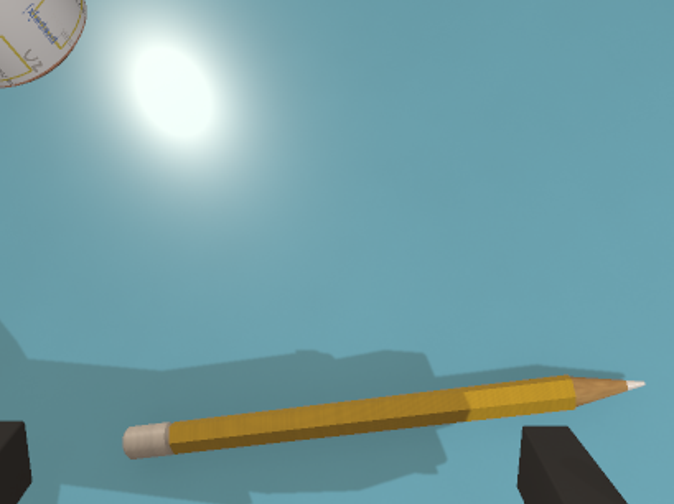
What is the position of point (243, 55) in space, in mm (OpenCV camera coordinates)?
(-32, -67, 240)

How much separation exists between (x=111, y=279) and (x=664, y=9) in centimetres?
18.7

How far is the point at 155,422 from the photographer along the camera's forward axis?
0.190 m

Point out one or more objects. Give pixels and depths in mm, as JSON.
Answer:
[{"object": "pencil", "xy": [371, 415], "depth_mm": 173}]

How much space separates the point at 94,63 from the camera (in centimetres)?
25.2

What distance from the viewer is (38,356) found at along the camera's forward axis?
205 mm

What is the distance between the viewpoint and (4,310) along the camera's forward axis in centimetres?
21.4

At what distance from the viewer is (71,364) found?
0.664 ft

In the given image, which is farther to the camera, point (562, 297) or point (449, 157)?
point (449, 157)

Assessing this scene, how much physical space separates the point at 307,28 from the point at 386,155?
6.0cm

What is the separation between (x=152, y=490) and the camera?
0.183 meters

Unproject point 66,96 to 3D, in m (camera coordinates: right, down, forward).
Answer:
(-0.096, -0.056, 0.248)

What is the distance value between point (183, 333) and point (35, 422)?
1.93 inches

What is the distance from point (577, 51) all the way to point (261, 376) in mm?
135

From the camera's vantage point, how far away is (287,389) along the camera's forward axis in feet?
0.616

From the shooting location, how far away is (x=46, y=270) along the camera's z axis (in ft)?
0.714
